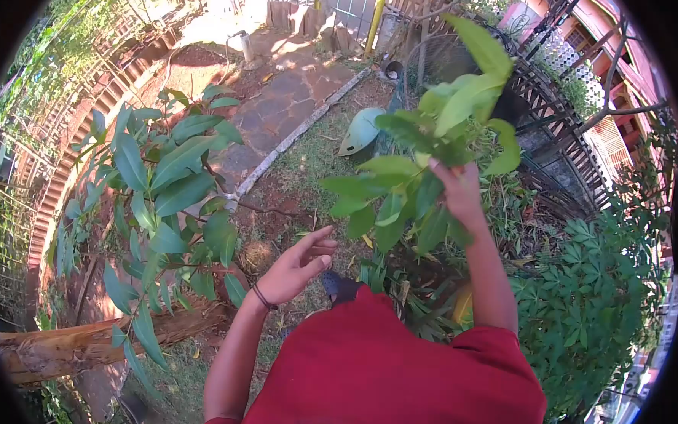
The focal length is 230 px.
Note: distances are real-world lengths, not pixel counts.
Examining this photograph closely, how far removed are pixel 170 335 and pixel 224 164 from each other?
1.342m

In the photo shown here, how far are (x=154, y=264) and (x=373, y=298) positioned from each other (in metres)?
0.521

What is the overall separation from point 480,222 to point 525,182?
2.084 metres

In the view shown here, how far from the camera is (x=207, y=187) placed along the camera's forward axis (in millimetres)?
397

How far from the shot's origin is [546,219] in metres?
1.621

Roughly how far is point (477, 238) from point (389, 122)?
9.24 inches

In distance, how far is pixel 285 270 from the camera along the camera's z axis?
0.337 m

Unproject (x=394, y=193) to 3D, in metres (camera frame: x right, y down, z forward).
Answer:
(0.113, -0.038, 0.469)

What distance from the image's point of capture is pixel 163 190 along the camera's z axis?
1.133 feet

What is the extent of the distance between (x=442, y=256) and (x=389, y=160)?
934mm

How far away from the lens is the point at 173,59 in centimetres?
204.8

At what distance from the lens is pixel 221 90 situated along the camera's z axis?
657 millimetres

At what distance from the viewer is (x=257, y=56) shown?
1.977 m

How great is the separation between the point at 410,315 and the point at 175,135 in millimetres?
1502

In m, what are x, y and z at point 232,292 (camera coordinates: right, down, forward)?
(-0.250, 0.188, 0.485)

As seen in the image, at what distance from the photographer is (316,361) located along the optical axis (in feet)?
0.901

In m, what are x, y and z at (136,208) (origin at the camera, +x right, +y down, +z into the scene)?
(-0.407, -0.013, 0.340)

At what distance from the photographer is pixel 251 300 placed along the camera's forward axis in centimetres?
31.7
